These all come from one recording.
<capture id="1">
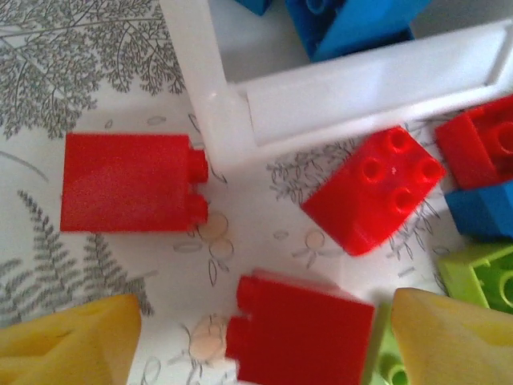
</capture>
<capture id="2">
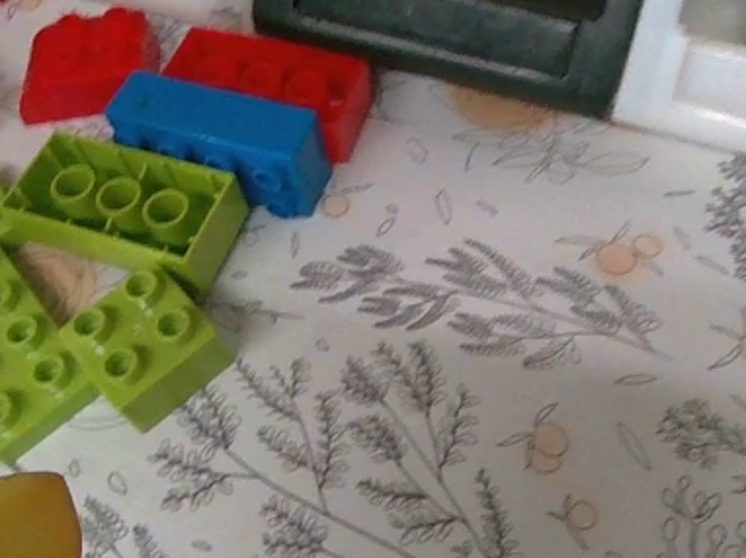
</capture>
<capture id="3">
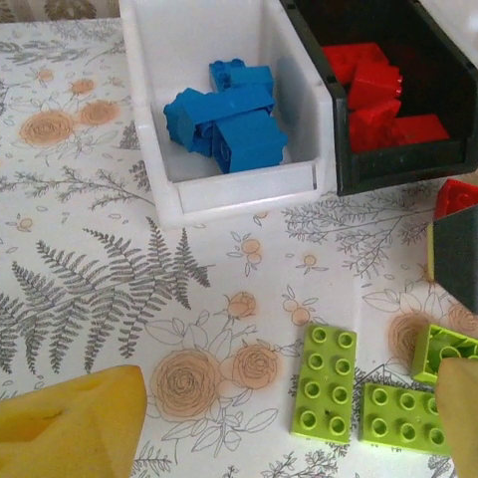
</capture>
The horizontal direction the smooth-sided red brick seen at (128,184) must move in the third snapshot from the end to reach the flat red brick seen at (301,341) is right.
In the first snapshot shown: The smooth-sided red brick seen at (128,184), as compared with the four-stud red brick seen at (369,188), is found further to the left in the image.
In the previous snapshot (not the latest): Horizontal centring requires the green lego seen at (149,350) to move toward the right.
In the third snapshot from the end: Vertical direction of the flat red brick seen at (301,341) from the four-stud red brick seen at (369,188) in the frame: down
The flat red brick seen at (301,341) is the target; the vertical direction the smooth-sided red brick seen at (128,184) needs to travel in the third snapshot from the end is down.
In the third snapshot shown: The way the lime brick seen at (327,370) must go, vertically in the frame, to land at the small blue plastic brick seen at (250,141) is up.
